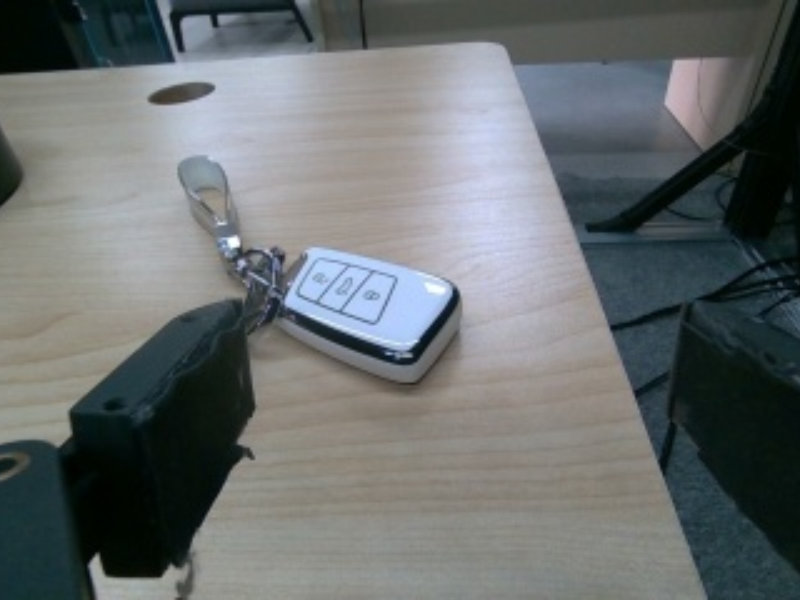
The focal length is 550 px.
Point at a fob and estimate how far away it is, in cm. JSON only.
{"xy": [371, 311], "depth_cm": 17.3}
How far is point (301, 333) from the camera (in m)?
0.179
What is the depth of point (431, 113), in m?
0.341
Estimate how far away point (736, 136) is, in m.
1.171
